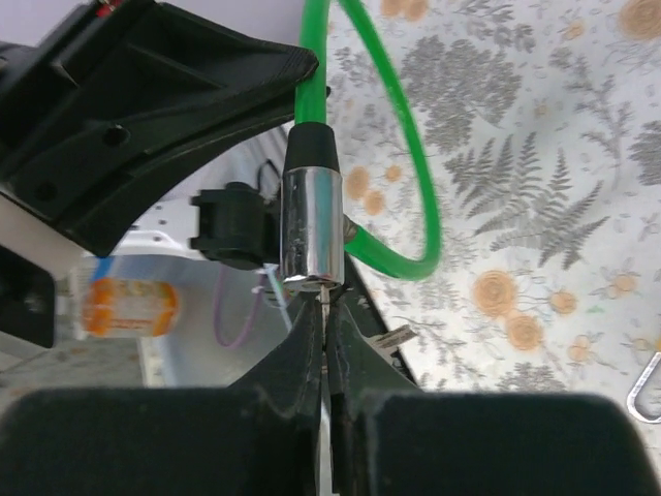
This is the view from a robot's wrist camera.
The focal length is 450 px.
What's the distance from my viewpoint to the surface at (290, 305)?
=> Around 59 cm.
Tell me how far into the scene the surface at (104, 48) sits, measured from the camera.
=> The depth is 18 cm.
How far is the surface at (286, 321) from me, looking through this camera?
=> 59 cm or so.
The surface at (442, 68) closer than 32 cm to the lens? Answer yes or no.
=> no
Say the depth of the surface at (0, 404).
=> Somewhere near 182 cm.
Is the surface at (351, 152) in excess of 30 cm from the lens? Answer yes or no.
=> yes
